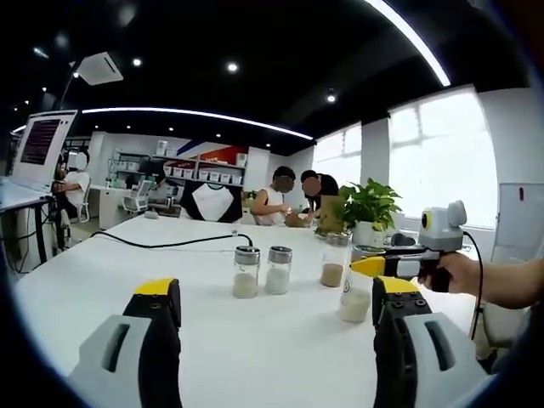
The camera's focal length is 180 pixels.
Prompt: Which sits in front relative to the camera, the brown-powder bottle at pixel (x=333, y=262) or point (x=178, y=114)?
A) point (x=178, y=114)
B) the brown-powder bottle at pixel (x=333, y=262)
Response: B

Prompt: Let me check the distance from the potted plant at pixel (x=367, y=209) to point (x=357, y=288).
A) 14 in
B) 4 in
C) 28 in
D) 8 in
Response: C

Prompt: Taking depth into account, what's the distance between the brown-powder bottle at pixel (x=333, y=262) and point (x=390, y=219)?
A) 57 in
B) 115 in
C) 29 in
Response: C

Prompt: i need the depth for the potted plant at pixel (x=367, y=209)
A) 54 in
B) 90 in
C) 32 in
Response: C

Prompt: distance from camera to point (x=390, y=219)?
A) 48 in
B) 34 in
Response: B

